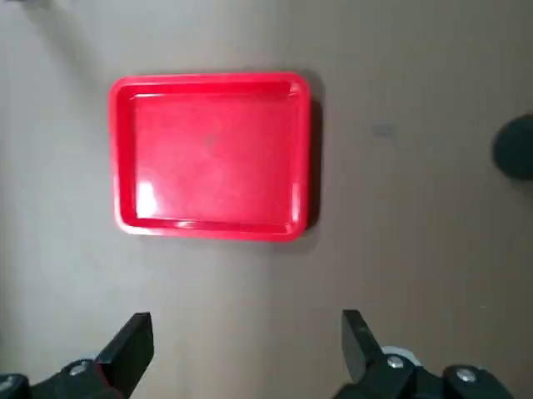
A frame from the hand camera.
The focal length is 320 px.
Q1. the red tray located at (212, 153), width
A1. 35.3 cm

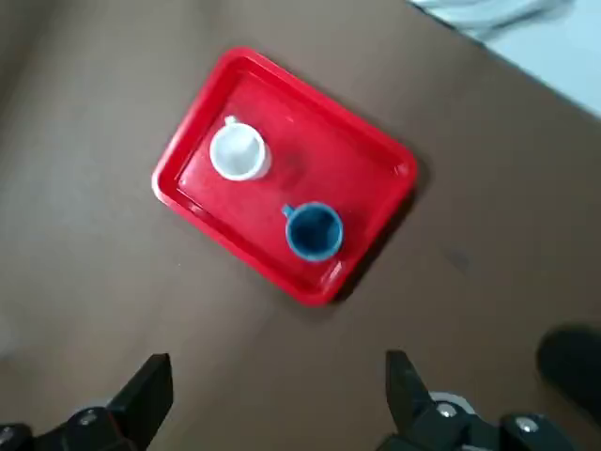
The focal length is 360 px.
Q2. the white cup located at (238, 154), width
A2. 9.0 cm

